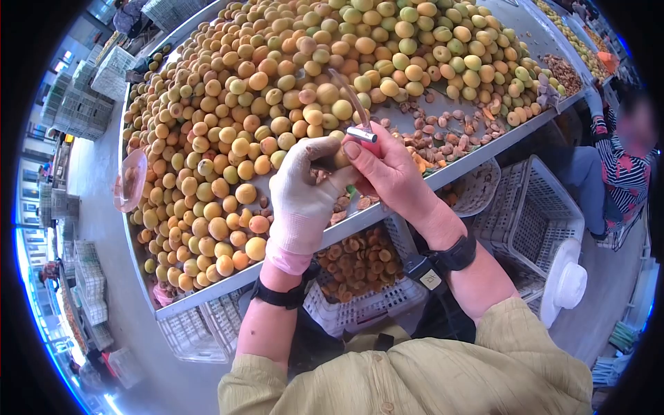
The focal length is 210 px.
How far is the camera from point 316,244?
233mm

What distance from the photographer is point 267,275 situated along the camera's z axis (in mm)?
240

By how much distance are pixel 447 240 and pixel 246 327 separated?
287 millimetres

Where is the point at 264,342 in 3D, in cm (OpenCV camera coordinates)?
(-10.5, 18.2, 23.6)

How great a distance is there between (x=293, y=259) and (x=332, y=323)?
1.572 ft

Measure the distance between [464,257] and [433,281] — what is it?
51mm

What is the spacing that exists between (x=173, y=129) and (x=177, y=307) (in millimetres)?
423

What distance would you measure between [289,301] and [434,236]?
0.198 meters

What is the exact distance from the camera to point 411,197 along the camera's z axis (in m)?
0.214

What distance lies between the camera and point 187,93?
1.081 ft

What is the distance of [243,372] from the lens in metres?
0.198

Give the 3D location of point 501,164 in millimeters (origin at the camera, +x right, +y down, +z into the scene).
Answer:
(716, -201, 738)

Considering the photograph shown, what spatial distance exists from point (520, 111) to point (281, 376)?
0.749 meters

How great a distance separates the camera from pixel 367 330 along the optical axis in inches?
18.52

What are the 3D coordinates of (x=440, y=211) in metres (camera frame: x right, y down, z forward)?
(0.113, 0.002, 0.227)

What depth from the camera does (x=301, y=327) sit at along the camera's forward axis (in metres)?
0.329

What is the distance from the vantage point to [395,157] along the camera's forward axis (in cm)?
20.9

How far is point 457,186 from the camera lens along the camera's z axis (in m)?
0.720
